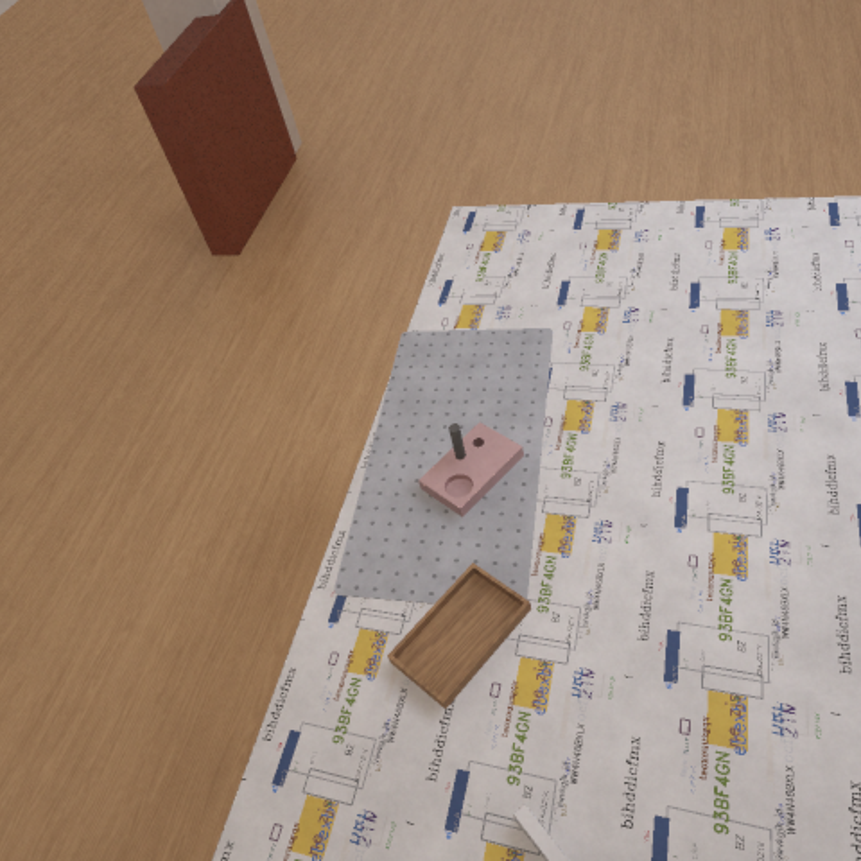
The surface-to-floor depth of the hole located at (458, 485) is 0.9 cm.
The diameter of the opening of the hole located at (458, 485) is 3.5 cm.
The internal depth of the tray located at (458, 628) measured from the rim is 1.3 cm.
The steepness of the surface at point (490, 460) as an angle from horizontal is 1 deg.
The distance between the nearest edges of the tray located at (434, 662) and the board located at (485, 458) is 7.5 cm.
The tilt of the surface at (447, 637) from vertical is 90 deg.
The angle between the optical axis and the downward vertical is 41 deg.
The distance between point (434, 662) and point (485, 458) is 26.4 cm.
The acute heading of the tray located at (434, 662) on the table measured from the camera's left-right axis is 48 deg.
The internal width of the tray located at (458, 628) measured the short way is 7.1 cm.
